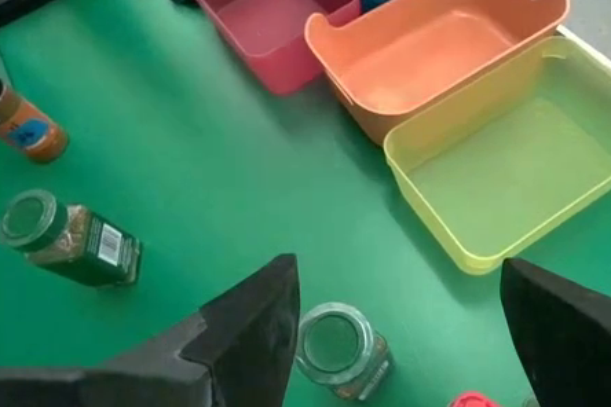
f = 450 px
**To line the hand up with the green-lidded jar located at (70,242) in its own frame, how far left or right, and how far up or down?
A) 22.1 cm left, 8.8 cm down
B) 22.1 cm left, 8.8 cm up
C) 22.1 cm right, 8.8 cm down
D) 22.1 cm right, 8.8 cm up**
A

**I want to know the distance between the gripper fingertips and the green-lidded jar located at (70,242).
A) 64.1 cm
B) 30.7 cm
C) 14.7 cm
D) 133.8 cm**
B

